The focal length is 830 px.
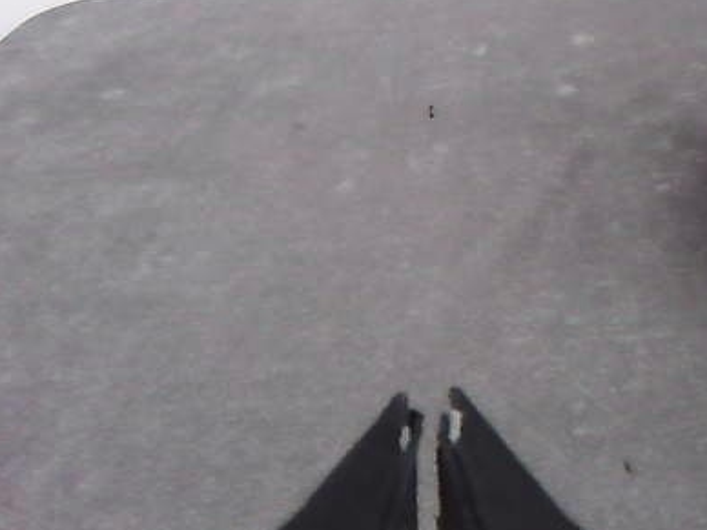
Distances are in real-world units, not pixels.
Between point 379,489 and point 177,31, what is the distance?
596 mm

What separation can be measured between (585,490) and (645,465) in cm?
2.1

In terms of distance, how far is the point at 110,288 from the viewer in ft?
1.21

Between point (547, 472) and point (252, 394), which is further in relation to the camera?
point (252, 394)

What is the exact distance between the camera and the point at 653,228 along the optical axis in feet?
1.11

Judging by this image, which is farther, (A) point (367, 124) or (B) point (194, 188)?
(A) point (367, 124)

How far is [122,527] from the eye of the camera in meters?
0.26

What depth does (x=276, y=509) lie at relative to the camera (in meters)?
0.26

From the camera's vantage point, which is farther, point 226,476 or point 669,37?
point 669,37

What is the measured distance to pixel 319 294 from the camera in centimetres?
34.0

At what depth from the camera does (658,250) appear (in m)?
0.33

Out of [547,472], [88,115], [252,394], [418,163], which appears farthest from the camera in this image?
[88,115]

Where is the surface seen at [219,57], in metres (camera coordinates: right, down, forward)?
(-0.092, -0.144, 0.577)

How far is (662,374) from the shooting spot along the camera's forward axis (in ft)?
0.90

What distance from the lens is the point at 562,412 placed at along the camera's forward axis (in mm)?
268

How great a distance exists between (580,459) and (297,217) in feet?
0.61

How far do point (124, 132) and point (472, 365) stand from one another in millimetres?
294

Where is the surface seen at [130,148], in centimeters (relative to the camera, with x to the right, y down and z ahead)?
(-12.5, -6.6, 47.8)

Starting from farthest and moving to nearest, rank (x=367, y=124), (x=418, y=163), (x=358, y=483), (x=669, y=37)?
1. (x=669, y=37)
2. (x=367, y=124)
3. (x=418, y=163)
4. (x=358, y=483)

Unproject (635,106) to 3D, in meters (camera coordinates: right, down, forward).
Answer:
(0.149, -0.084, 0.426)

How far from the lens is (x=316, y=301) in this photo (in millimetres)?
337

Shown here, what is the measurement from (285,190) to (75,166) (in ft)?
0.43
